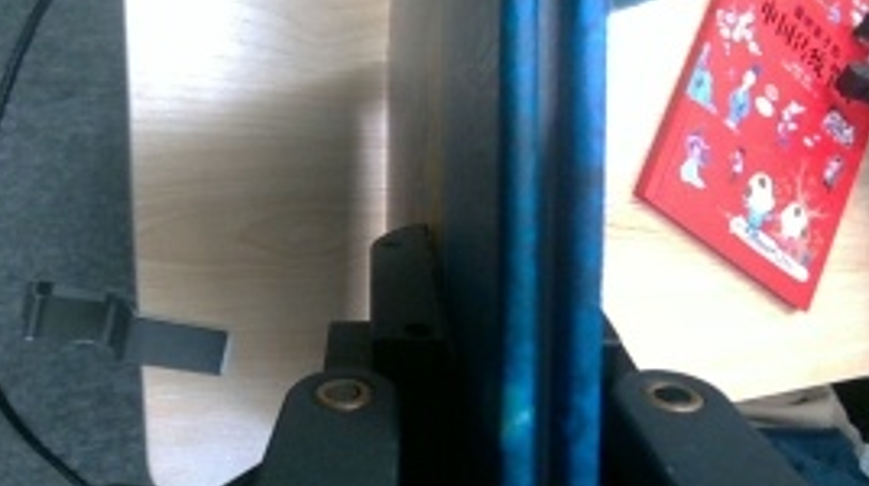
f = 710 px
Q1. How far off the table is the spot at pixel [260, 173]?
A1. 0.000 meters

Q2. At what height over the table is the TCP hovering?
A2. 0.232 meters

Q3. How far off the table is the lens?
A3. 0.328 meters

